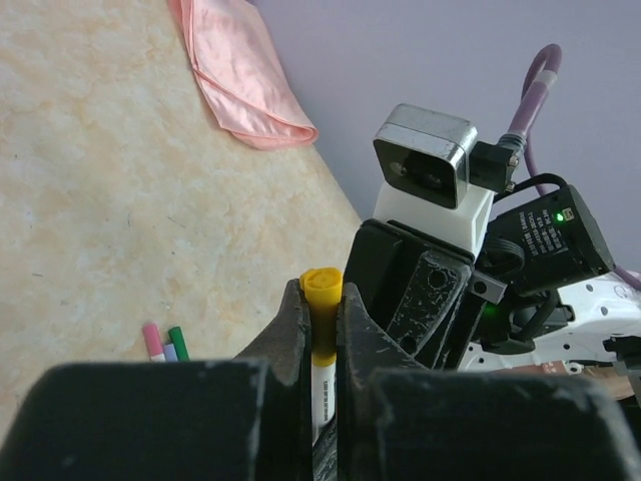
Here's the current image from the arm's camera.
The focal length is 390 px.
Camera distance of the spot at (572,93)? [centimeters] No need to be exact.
61 cm
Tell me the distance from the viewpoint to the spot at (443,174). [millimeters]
170 mm
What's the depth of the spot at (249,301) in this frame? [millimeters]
502 mm
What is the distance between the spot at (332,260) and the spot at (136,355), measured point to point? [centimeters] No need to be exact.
37 cm
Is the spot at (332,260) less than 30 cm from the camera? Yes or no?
No
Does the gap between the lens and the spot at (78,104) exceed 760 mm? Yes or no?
No
